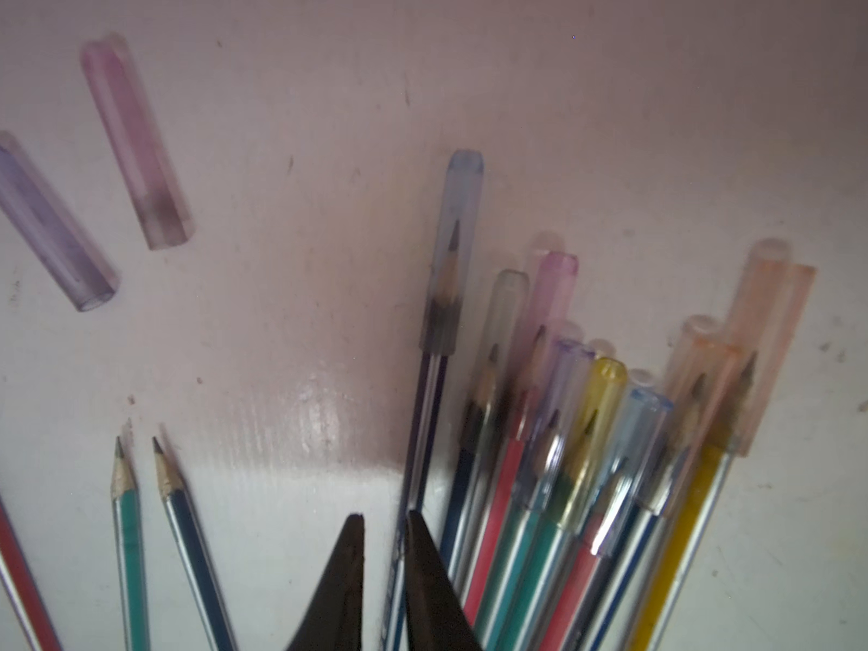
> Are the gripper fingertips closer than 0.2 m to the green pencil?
Yes
